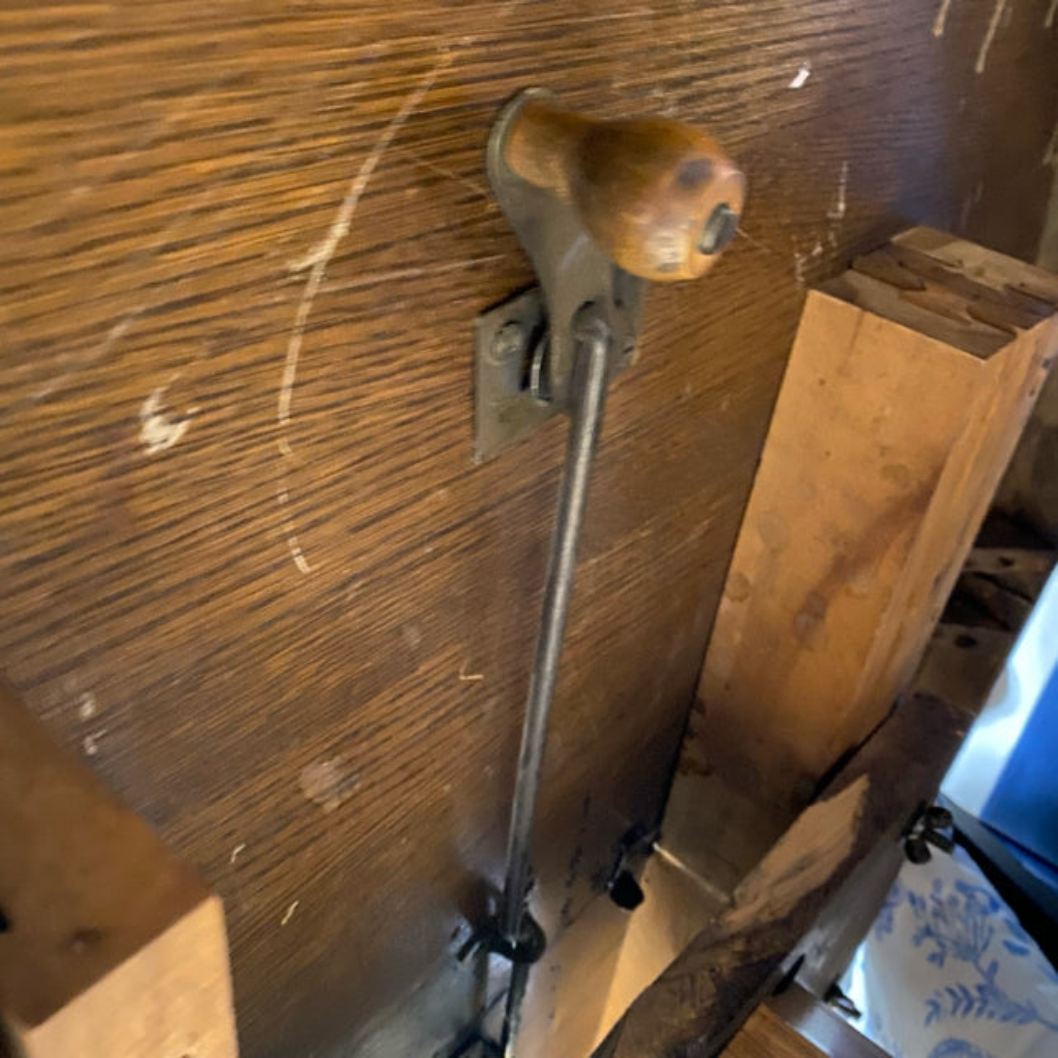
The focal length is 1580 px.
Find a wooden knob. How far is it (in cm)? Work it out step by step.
Position in the image: (633, 184)
Endpoints: (511, 123), (733, 235)
Apparent span = √((733 − 511)² + (235 − 123)²) = 249 px
Physical span ≈ 4.9 cm
Depth = focal length × physical span / apparent span = 1580 × 4.9 / 249 = 31.1 cm
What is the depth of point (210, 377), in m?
0.312
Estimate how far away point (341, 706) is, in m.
0.396
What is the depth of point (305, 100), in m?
0.304
